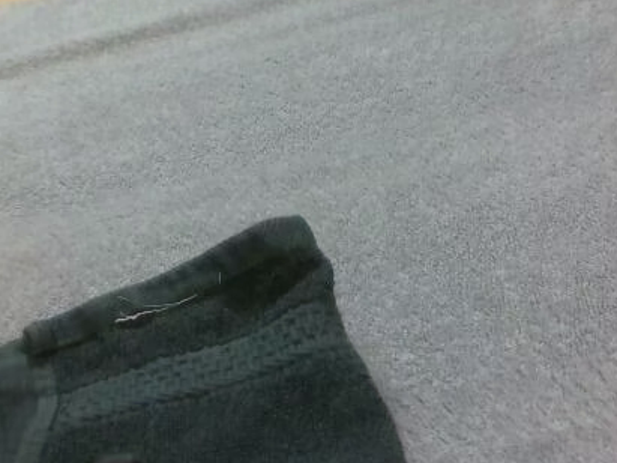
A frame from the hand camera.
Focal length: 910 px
line length the spot at pixel column 174, row 26 to the towel near column 195, row 424: 27 centimeters.
the spot at pixel column 616, row 175 depth value: 41 centimeters.
the spot at pixel column 174, row 26 depth estimate: 52 centimeters.
the spot at pixel column 613, row 0 minus the towel near column 195, row 424 depth: 15 centimeters.
the spot at pixel column 41, row 316 camera depth: 39 centimeters.
the spot at pixel column 240, row 335 or the spot at pixel column 541, row 98 in front: The spot at pixel column 240, row 335.
lens-to-spot at pixel column 239, row 317 distance: 36 centimeters.
